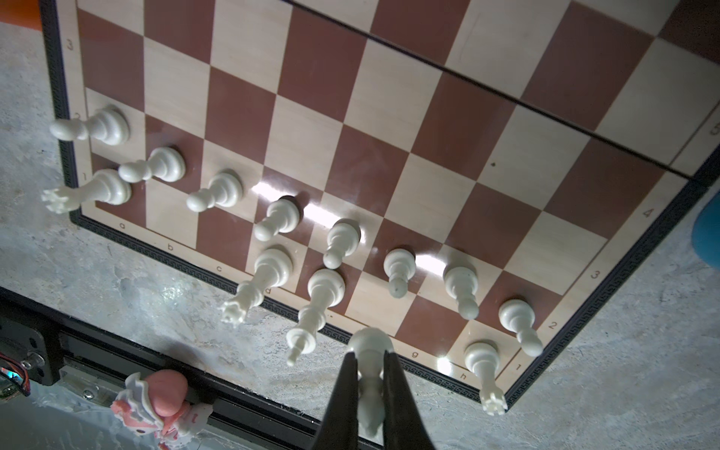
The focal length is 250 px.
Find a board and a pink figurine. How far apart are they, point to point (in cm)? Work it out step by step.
Board: pixel (353, 117), depth ≈ 10.7 cm
Pink figurine: pixel (151, 407), depth ≈ 17.1 cm
Gap across the image ≈ 21.2 cm
Depth gap = 17.1 − 10.7 = 6.4 cm
Distance = √(gap across the image² + depth gap²) = √(21.2² + 6.4²) = 22.1 cm
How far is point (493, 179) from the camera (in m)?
0.108
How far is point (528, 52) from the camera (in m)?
0.091
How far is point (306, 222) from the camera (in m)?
0.128
